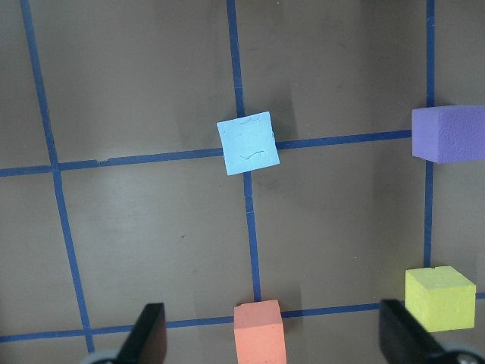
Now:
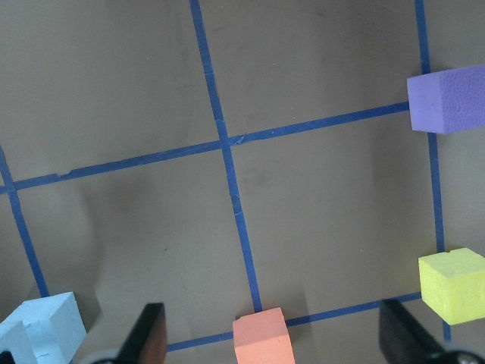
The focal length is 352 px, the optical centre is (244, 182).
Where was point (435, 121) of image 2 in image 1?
[431, 151]
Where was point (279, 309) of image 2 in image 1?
[276, 301]
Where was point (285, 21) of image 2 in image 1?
[309, 49]
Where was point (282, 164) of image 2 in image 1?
[293, 173]
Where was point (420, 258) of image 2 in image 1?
[407, 271]
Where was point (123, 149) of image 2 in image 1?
[156, 145]
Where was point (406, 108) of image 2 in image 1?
[409, 136]
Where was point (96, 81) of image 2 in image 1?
[140, 84]
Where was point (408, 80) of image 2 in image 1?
[413, 111]
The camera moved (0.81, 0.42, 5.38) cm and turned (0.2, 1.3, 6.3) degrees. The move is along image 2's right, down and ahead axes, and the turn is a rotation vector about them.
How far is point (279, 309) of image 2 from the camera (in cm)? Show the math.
Match in image 1: (276, 301)
Lens distortion: small
Corrected for the turn = (276, 301) rotated by (-0.2, -1.3, -6.3) degrees = (281, 298)
Disparity in y = 298 - 309 = -11 px
Pixels from centre = 298 - 182 = 116 px
Depth = (focal length × move down - pixels from centre × move ahead) / disparity = (352 × 0.42 - 116 × 5.38) / (-11) = (147.84 - 624.08) / (-11) = -476.24 / (-11) = 43.3 cm
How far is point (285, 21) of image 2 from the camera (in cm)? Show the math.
Match in image 1: (309, 49)
Lens distortion: small
Corrected for the turn = (309, 49) rotated by (-0.2, -1.3, -6.3) degrees = (286, 45)
Disparity in y = 45 - 21 = 24 px
Pixels from centre = 45 - 182 = -137 px
Depth = (focal length × move down - pixels from centre × move ahead) / disparity = (352 × 0.42 - (-137) × 5.38) / 24 = (147.84 - (-737.06)) / 24 = 884.9 / 24 = 36.9 cm
